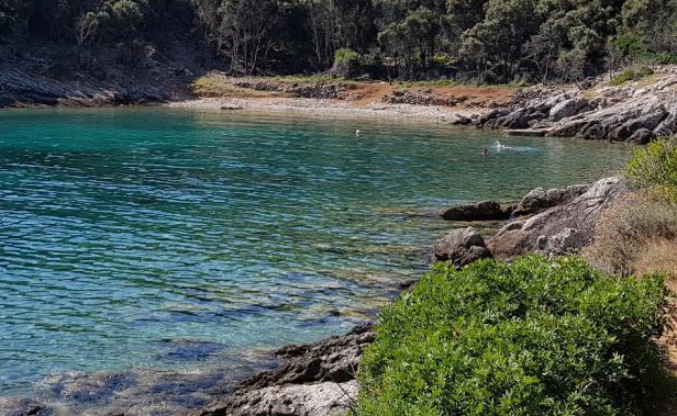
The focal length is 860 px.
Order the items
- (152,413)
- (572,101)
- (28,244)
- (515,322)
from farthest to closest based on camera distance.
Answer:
(572,101) > (28,244) > (152,413) > (515,322)

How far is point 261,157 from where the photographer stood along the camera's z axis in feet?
147

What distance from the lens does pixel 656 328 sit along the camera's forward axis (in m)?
8.98

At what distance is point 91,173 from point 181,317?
73.7ft

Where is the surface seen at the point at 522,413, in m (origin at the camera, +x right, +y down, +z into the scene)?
(1.33, 1.51, 6.44)

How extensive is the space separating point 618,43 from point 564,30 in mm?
6538

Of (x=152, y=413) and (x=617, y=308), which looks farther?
(x=152, y=413)

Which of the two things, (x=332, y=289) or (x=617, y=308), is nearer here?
(x=617, y=308)

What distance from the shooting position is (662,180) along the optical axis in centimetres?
2068

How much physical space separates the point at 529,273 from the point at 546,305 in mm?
833

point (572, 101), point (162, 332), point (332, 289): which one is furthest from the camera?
point (572, 101)

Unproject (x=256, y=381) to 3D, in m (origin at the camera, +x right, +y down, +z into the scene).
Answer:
(-1.29, 2.71, 13.26)

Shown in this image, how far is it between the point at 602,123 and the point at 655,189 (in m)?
42.2

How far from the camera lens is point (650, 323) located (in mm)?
8774

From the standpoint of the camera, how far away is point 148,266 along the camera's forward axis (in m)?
20.5

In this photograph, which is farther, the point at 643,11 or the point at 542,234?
the point at 643,11

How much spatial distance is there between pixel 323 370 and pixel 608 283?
504 cm

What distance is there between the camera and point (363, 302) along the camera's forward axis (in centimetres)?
1817

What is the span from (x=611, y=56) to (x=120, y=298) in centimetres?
6855

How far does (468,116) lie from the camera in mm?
72237

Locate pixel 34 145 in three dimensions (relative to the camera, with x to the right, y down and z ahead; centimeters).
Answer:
(-1794, -371, 4908)

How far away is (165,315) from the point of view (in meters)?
16.7

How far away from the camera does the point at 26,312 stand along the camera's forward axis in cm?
1645
